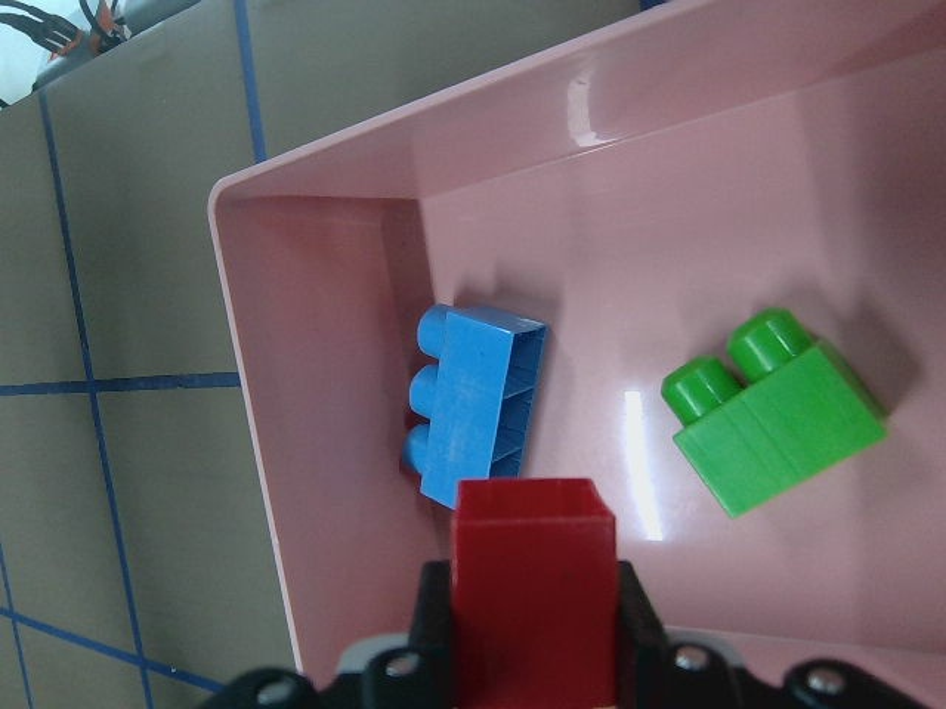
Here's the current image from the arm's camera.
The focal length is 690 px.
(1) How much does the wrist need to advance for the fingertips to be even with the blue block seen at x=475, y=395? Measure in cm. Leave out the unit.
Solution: 16.3
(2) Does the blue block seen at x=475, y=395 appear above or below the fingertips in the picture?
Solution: above
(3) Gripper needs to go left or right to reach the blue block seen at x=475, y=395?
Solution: left
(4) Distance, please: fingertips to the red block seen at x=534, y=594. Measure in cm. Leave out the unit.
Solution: 2.8
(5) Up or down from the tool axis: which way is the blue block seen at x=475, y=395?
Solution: up
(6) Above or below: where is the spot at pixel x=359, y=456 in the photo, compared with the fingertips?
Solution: above
